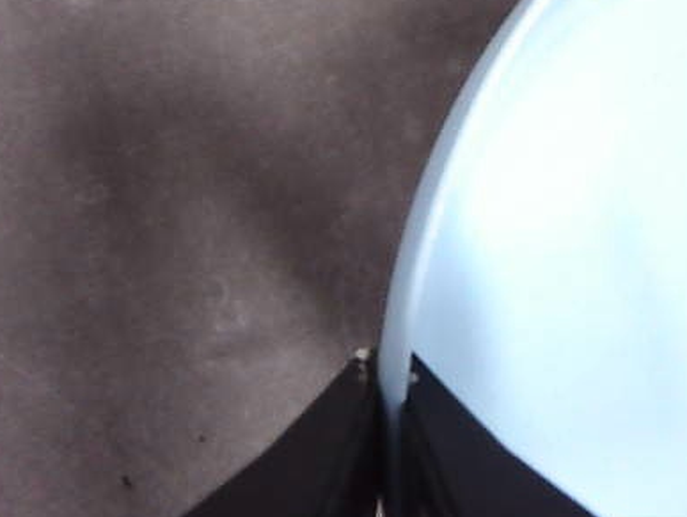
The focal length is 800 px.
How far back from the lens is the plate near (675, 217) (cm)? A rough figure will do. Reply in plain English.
I'd estimate 17 centimeters.
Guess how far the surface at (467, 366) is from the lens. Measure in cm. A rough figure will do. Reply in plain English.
Estimated at 15 centimeters.
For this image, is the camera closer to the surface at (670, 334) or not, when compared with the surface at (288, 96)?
Yes
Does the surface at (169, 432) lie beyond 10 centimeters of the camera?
Yes
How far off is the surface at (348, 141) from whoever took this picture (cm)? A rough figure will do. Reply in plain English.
34 centimeters.
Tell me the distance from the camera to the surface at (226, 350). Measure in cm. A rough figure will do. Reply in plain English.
31 centimeters from the camera.
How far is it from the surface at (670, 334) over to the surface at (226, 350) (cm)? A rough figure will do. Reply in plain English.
Just about 18 centimeters.
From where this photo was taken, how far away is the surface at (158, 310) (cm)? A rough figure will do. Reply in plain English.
I'd estimate 32 centimeters.
